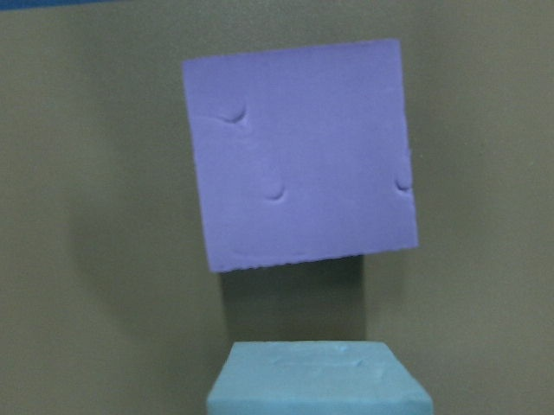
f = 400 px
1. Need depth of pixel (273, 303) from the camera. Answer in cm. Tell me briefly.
Approximately 17.8 cm.
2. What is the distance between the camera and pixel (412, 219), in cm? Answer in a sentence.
It's 11.5 cm away.
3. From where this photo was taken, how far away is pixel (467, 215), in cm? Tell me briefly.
About 17.9 cm from the camera.
